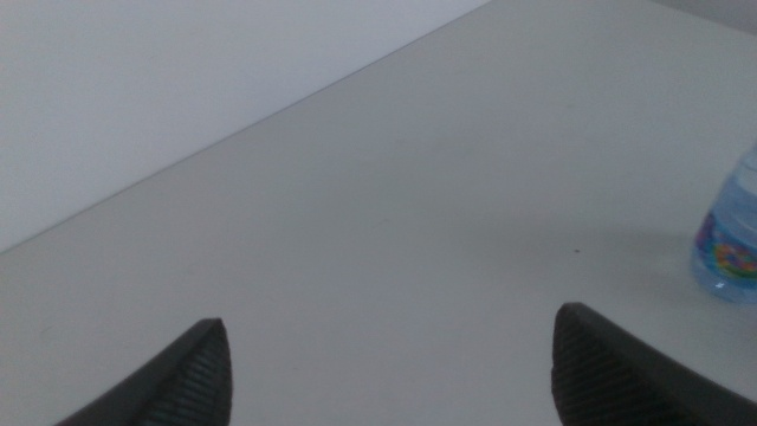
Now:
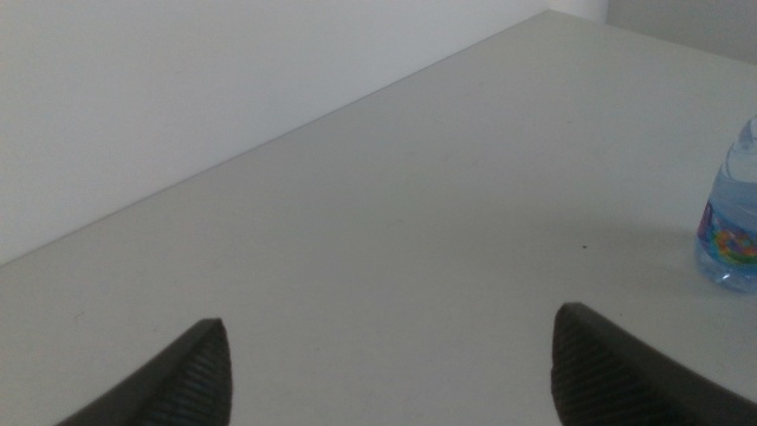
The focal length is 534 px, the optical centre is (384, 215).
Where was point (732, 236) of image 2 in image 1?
[732, 250]
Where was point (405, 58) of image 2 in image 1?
[392, 30]
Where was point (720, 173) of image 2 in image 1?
[727, 186]
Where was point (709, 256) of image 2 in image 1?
[705, 265]
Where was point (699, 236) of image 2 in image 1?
[697, 245]
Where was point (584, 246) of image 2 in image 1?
[577, 248]
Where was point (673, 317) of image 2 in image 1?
[666, 329]
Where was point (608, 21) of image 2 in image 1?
out of view
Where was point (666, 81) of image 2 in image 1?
[666, 58]
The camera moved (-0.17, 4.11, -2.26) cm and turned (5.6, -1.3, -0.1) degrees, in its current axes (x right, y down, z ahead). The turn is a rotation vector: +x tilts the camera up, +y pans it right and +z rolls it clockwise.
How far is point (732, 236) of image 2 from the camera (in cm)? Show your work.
In image 1: (732, 250)
Lens distortion: small
Corrected for the turn = (732, 250) rotated by (-5.6, 1.3, 0.1) degrees = (754, 305)
Shift in y = 305 - 236 = 69 px
Pixels from centre = 305 - 215 = 90 px
Depth = (focal length * move down - pixels from centre * move ahead) / shift = (534 * 4.11 - 90 * (-2.26)) / 69 = (2194.74 - (-203.4)) / 69 = 2398.14 / 69 = 34.8 cm
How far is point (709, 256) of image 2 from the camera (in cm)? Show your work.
In image 1: (705, 265)
Lens distortion: small
Corrected for the turn = (705, 265) rotated by (-5.6, 1.3, 0.1) degrees = (726, 320)
Shift in y = 320 - 256 = 64 px
Pixels from centre = 320 - 215 = 105 px
Depth = (focal length * move down - pixels from centre * move ahead) / shift = (534 * 4.11 - 105 * (-2.26)) / 64 = (2194.74 - (-237.3)) / 64 = 2432.04 / 64 = 38.0 cm
